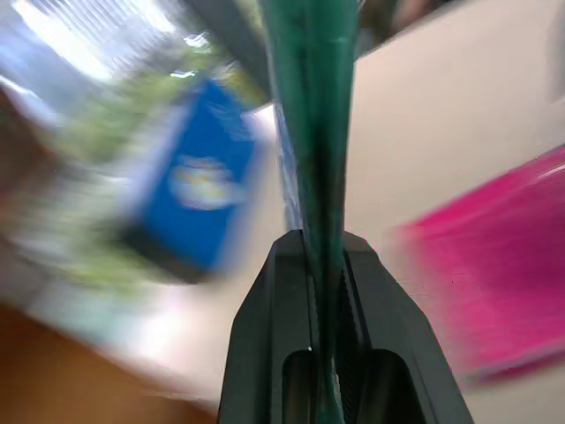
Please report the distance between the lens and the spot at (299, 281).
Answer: It's roughly 6.8 centimeters from the lens.
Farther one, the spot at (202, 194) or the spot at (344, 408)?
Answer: I think the spot at (202, 194).
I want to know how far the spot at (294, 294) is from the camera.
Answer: Roughly 6.6 centimeters.
